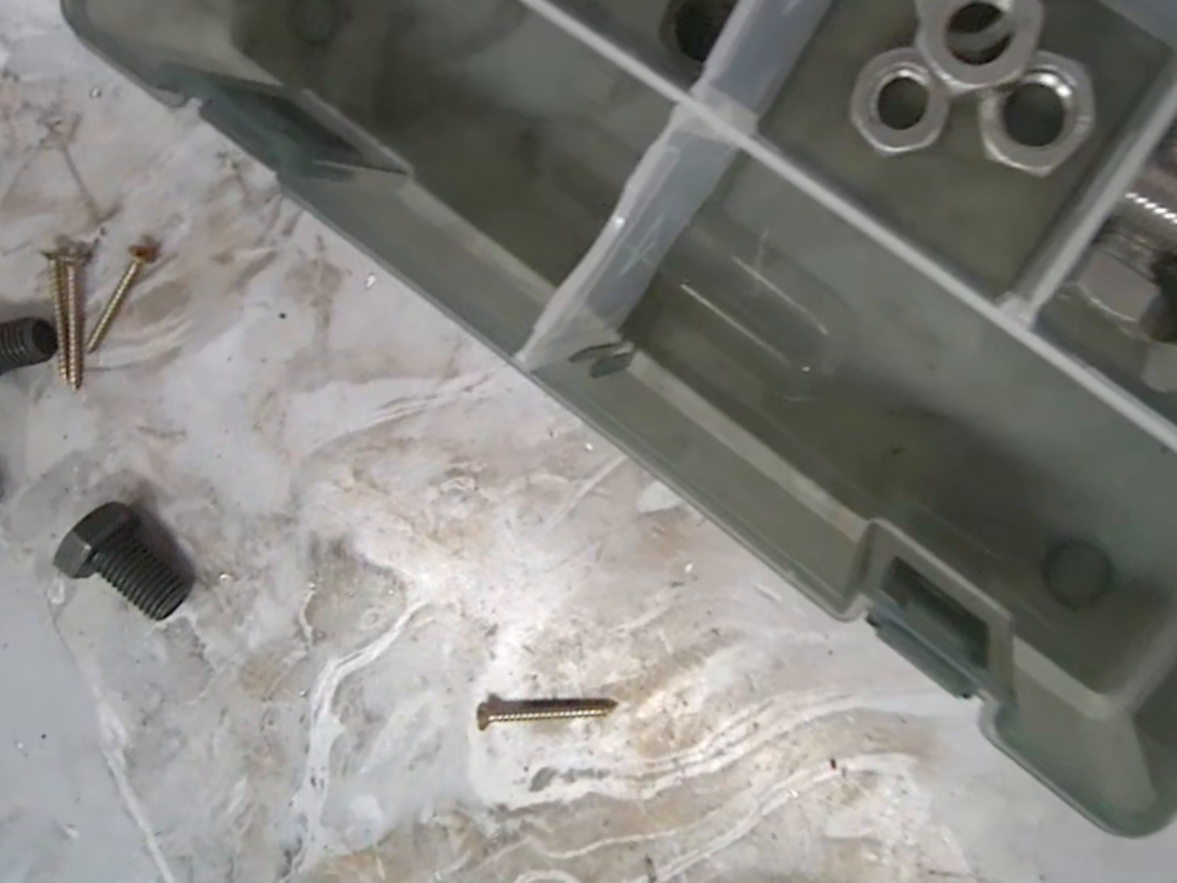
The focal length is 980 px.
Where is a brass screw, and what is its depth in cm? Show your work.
Pixel: (492, 706)
Endpoints: (475, 715), (611, 699)
Size in pixels = √((611 − 475)² + (715 − 699)²) = 137 px
Physical size ≈ 3.9 cm
Depth = focal length × physical size ÷ size in pixels = 980 × 3.9 ÷ 137 = 27.9 cm
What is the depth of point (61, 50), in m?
0.290
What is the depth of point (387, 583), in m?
0.283
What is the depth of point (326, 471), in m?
0.284
